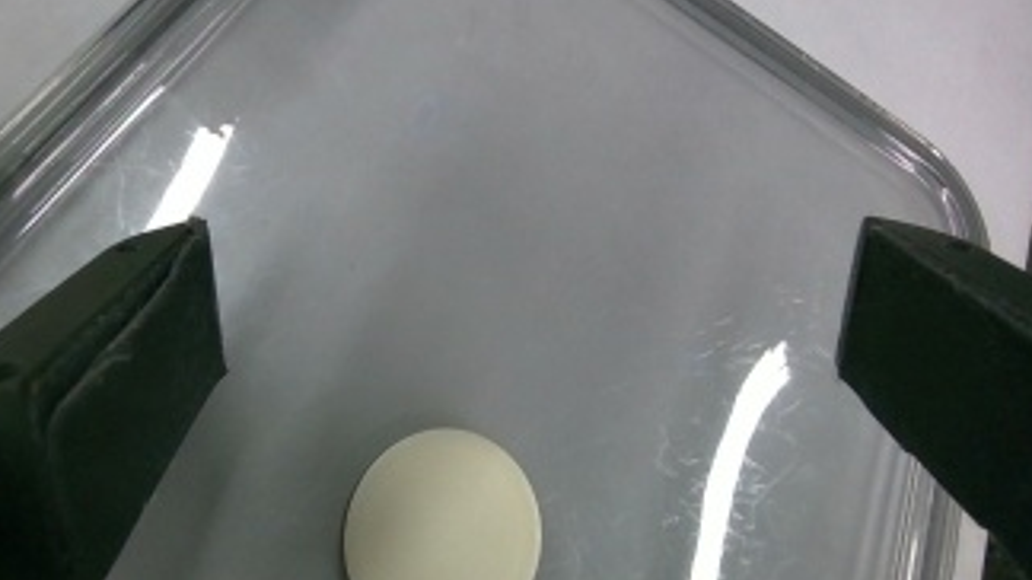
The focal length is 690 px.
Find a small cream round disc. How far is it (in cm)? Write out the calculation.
Position in the image: (444, 517)
Endpoints: (351, 508), (536, 508)
Apparent size = 536 - 351 = 185 px
Real size ≈ 3.3 cm
Depth = focal length · real size / apparent size = 690 · 3.3 / 185 = 12.3 cm
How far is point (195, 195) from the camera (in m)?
0.130
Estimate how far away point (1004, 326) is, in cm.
6.1
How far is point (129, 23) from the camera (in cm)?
13.6
